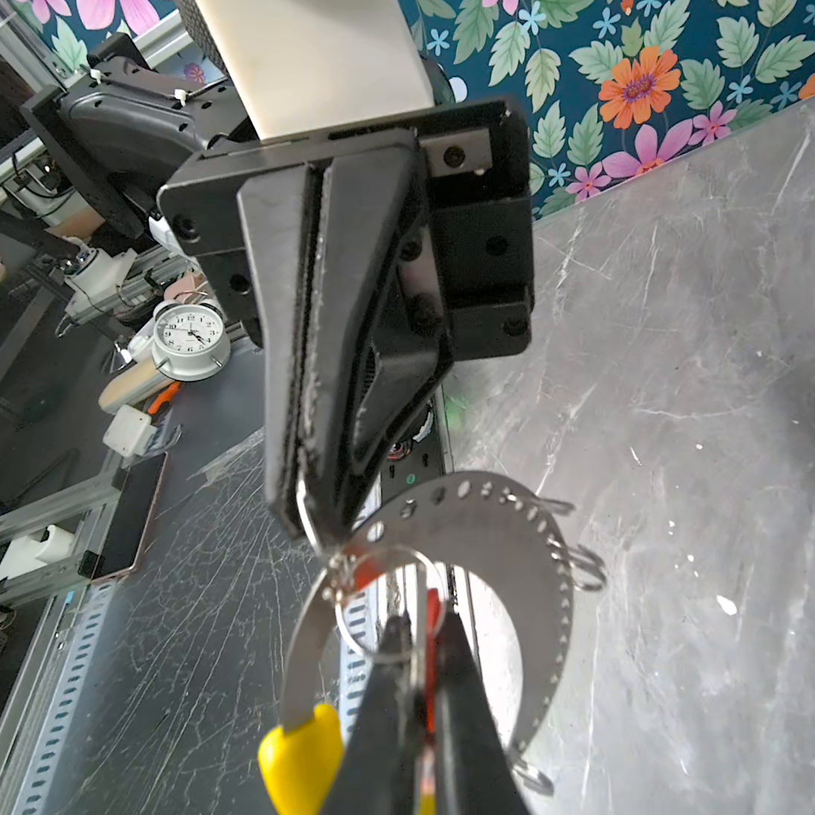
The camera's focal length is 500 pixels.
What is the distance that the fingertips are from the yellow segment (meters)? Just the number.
0.037
